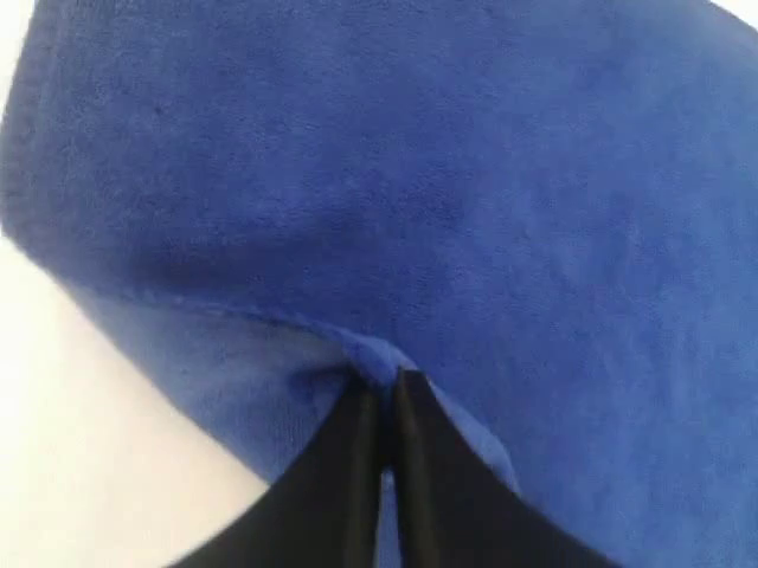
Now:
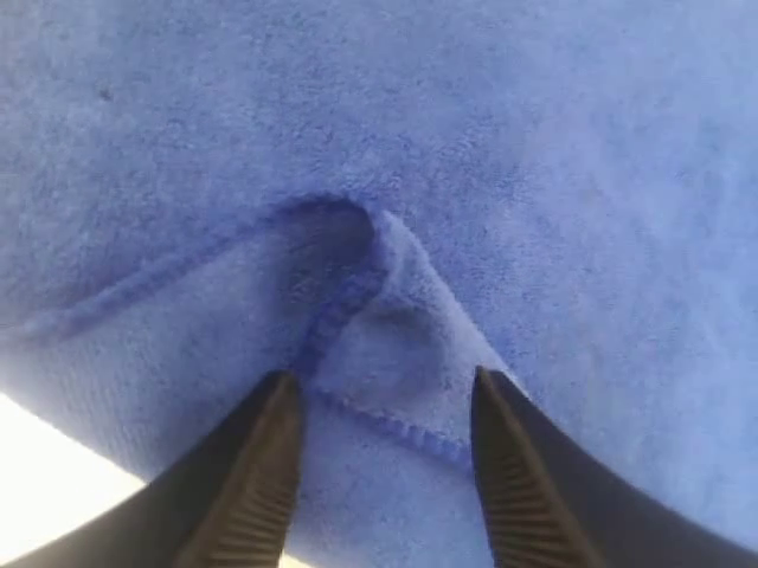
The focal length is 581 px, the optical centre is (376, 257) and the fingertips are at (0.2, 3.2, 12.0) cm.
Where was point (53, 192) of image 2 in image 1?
[111, 175]
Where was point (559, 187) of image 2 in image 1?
[494, 226]
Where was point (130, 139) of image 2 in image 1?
[171, 145]
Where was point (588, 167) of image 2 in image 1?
[519, 214]
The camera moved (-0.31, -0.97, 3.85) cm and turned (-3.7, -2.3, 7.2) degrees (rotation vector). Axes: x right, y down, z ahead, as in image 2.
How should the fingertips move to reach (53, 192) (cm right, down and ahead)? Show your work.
Match in image 1: (111, 175)
Lens distortion: small
Without the rotation = (111, 175) rotated by (3.7, 2.3, -7.2) degrees = (126, 171)
Shift in x = 126 - 53 = 73 px
Pixels from centre = 126 - 376 = -250 px
Depth = (focal length · move right - pixels from centre · move ahead) / shift = (581 · (-0.31) - (-250) · 3.85) / 73 = (-180.11 - (-962.5)) / 73 = 782.39 / 73 = 10.7 cm
Right of the camera = (x - centre x) · depth / focal length = (53 - 376) · 10.7 / 581 = -5.9 cm
Down from the camera = (y - centre y) · depth / focal length = (192 - 257) · 10.7 / 581 = -1.2 cm
Offset = (right, down, depth) - fingertips = (-5.9, -1.2, 10.7) - (0.2, 3.2, 12.0) = (-6.1, -4.4, -1.3) cm
If I closed now, would that point be between the fingertips? no
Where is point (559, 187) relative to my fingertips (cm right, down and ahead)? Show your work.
Match in image 1: (494, 226)
Lens distortion: small
Without the rotation = (494, 226) rotated by (3.7, 2.3, -7.2) degrees = (512, 172)
Shift in x = 512 - 559 = -47 px
Pixels from centre = 512 - 376 = 136 px
Depth = (focal length · move right - pixels from centre · move ahead) / shift = (581 · (-0.31) - 136 · 3.85) / (-47) = (-180.11 - 523.6) / (-47) = -703.71 / (-47) = 15.0 cm
Right of the camera = (x - centre x) · depth / focal length = (559 - 376) · 15.0 / 581 = 4.7 cm
Down from the camera = (y - centre y) · depth / focal length = (187 - 257) · 15.0 / 581 = -1.8 cm
Offset = (right, down, depth) - fingertips = (4.7, -1.8, 15.0) - (0.2, 3.2, 12.0) = (4.5, -5.0, 3.0) cm
If I closed now, would that point be between the fingertips? no
